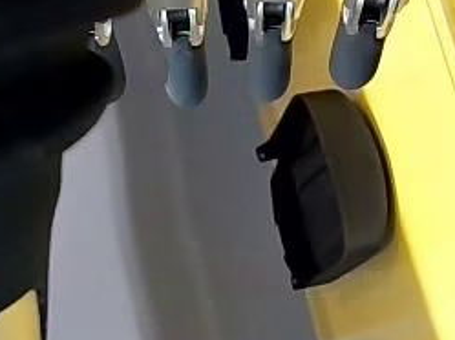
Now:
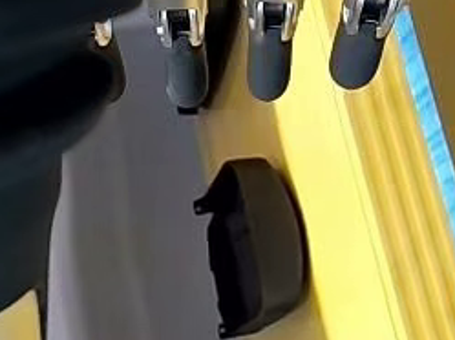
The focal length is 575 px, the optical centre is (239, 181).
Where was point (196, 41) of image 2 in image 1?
on the gripper
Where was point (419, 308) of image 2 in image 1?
out of view
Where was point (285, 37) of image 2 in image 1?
on the gripper
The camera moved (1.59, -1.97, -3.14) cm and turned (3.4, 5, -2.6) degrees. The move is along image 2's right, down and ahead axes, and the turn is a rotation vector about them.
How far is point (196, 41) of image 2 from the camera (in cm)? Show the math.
In image 1: it moves with the camera, so can't triangulate
Depth ≈ 17.3 cm
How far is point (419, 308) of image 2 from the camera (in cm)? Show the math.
In image 1: out of view, so can't triangulate
Depth ≈ 29.1 cm
